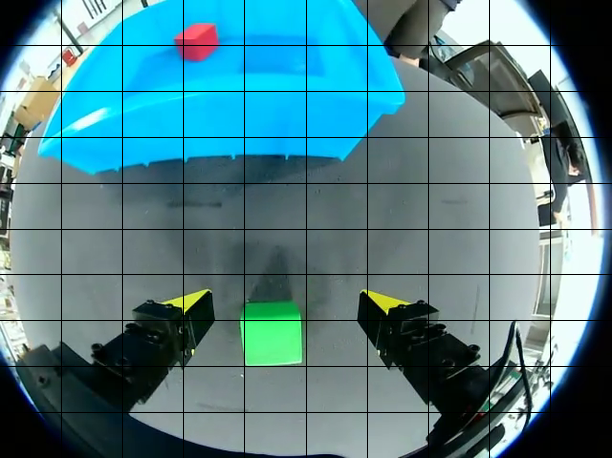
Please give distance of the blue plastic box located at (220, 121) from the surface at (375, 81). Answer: 6.9cm
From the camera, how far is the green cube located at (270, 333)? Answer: 8.5cm
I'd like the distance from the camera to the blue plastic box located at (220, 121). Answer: 7.9cm
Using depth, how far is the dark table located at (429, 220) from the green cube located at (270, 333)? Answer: 13.5cm
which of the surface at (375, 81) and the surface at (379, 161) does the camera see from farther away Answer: the surface at (379, 161)
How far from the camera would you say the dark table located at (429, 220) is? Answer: 13.1cm
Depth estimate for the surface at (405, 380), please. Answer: 11.3cm
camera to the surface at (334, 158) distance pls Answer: 12.8cm
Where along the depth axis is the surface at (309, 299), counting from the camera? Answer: 11.5cm
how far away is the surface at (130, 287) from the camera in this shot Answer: 10.3cm
